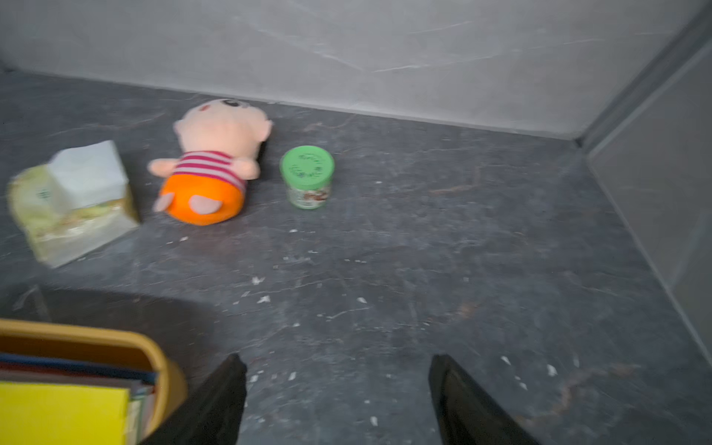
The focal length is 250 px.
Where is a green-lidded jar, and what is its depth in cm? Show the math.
Position in the image: (307, 161)
Edge pixels: (282, 177), (331, 177)
Size in pixels = 331 - 282 = 49 px
Actual size ≈ 6.1 cm
Distance = focal length · actual size / size in pixels = 250 · 6.1 / 49 = 31.1 cm
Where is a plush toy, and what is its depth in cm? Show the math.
Position in the image: (221, 130)
Edge pixels: (185, 221), (229, 99)
Size in pixels = √((229 - 185)² + (221 - 99)²) = 130 px
Actual size ≈ 15.6 cm
Distance = focal length · actual size / size in pixels = 250 · 15.6 / 130 = 30.0 cm
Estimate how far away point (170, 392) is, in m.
0.189
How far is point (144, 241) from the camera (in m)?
0.307
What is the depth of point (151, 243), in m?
0.307
